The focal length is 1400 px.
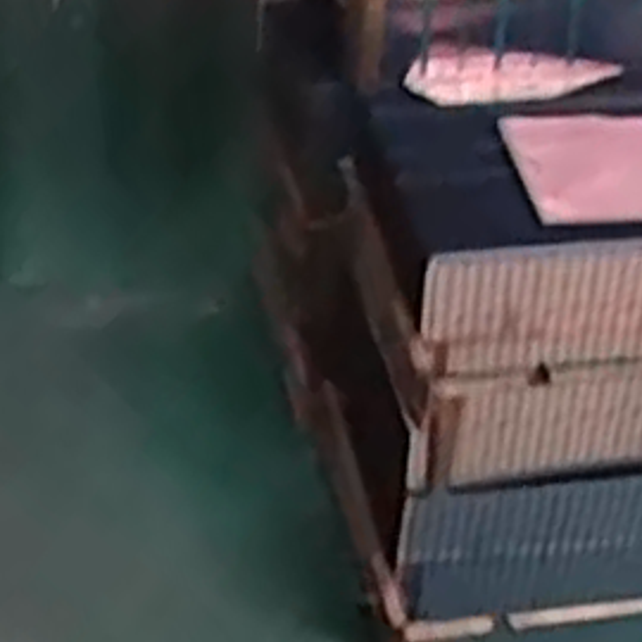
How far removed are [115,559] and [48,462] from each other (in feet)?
0.61

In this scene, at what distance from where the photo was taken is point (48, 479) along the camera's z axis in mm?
2250

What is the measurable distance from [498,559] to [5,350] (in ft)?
3.00

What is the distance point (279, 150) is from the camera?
1.86 meters

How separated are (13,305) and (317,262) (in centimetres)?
56.7

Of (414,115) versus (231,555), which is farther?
(231,555)

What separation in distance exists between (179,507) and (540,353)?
0.84 meters

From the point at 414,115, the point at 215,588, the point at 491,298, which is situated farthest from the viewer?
the point at 215,588

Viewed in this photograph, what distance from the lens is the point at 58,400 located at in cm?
223.3

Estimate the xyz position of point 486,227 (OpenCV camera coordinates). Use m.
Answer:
(0.187, -0.107, 1.580)

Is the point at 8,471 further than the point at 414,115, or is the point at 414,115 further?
the point at 8,471

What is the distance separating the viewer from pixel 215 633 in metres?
2.11

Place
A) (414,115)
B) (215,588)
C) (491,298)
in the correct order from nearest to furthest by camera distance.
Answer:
(491,298) → (414,115) → (215,588)

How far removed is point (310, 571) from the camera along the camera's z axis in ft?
7.04

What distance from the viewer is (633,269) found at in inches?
57.28

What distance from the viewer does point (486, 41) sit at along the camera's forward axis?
71.70 inches

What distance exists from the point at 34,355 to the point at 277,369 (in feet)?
1.32

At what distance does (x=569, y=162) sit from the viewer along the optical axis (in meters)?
1.54

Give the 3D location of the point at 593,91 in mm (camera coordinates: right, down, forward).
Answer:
(341, -288, 1742)

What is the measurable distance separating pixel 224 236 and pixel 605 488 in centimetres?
68.9

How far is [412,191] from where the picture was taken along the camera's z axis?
1.64 metres

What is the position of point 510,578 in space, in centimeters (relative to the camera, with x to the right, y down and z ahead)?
(23.2, 31.6, 174.8)
